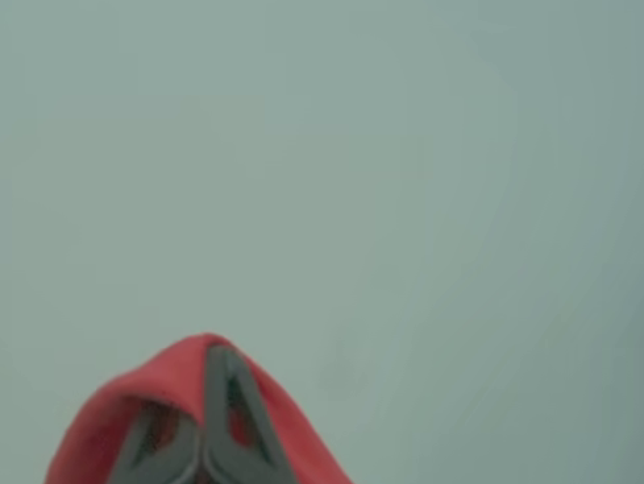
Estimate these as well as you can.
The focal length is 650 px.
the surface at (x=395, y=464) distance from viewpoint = 52.7 centimetres.
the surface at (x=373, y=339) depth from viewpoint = 49.5 centimetres.
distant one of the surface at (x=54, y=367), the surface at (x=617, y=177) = The surface at (x=617, y=177).
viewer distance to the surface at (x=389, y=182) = 49.7 centimetres.
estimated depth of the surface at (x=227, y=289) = 43.4 centimetres.
